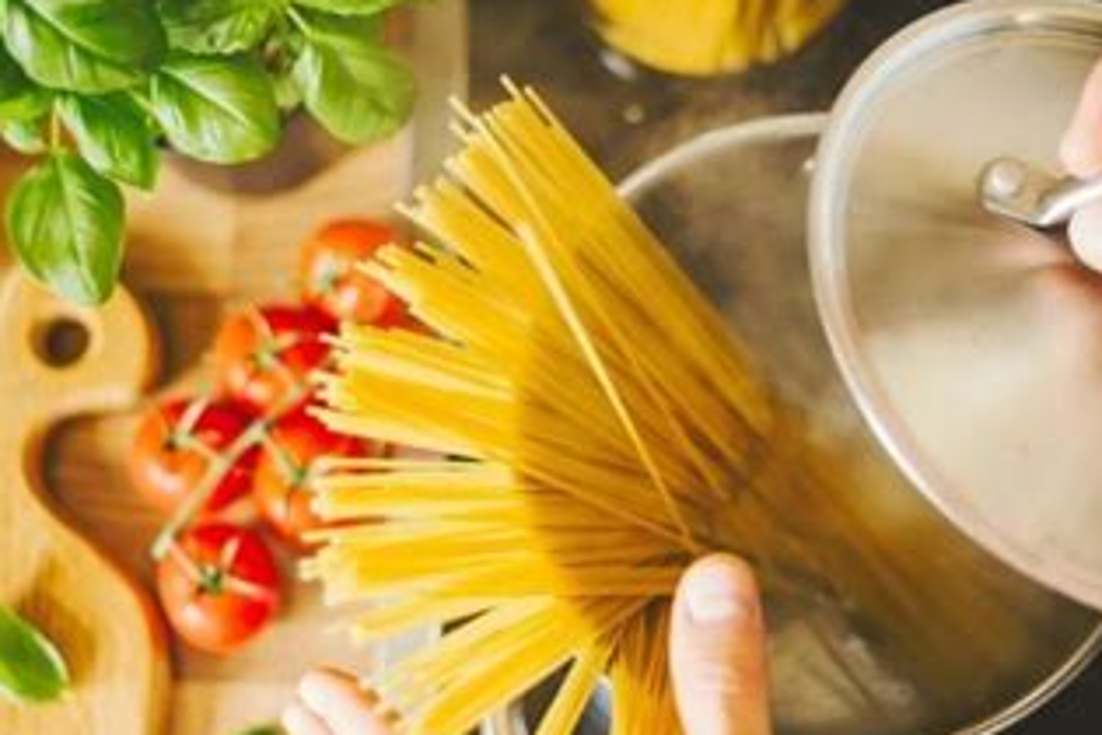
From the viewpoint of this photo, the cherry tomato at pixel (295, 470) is 34.5 inches away.
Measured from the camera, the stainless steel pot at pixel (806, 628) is 31.0 inches away.
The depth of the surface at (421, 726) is 26.8 inches.
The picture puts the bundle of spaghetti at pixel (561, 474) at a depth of 28.3 inches.
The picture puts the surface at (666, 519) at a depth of 29.1 inches.
